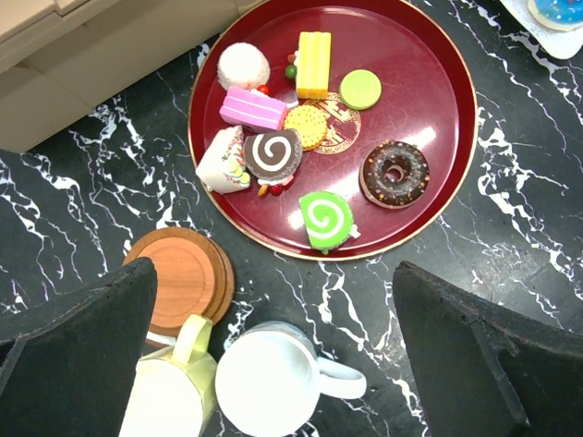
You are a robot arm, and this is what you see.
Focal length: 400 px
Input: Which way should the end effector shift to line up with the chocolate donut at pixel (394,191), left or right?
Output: right
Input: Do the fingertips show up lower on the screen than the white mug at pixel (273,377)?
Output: no
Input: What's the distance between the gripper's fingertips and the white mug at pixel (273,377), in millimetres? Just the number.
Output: 226
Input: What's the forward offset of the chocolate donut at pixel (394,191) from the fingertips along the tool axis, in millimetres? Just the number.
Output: 190
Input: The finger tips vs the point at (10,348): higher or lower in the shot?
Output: higher
